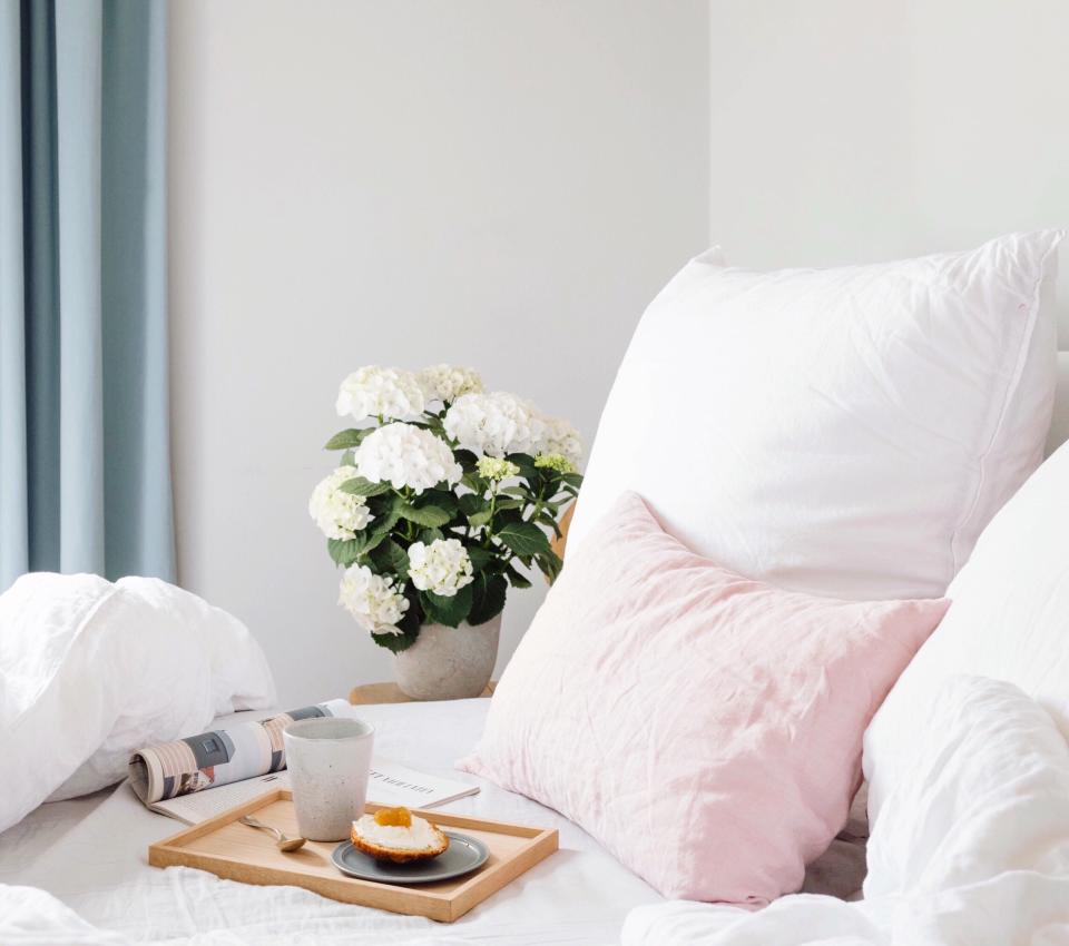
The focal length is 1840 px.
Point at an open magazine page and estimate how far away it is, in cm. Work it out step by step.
Pixel: (261, 770)
Edges: (130, 767), (478, 787)
Size in the image = √((478 - 130)² + (787 - 767)²) = 349 px
True size ≈ 36.5 cm
Distance from the camera = focal length · true size / size in the image = 1840 · 36.5 / 349 = 192.4 cm
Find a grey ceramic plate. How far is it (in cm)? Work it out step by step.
Pixel: (418, 869)
Edges: (337, 868), (489, 856)
Size in the image = √((489 - 337)² + (868 - 856)²) = 152 px
True size ≈ 13.7 cm
Distance from the camera = focal length · true size / size in the image = 1840 · 13.7 / 152 = 165.8 cm
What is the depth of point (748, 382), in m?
1.990
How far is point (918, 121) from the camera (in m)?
2.400
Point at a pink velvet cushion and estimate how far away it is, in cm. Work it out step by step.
Pixel: (694, 710)
Edges: (500, 683), (861, 733)
Size in the image = √((861 - 500)² + (733 - 683)²) = 364 px
True size ≈ 33.7 cm
Distance from the camera = focal length · true size / size in the image = 1840 · 33.7 / 364 = 170.4 cm
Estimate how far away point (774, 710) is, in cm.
165.7
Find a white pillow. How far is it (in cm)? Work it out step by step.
Pixel: (836, 414)
Edges: (586, 478), (1053, 361)
Size in the image = √((1053 - 586)² + (478 - 361)²) = 481 px
True size ≈ 49.9 cm
Distance from the camera = focal length · true size / size in the image = 1840 · 49.9 / 481 = 190.9 cm
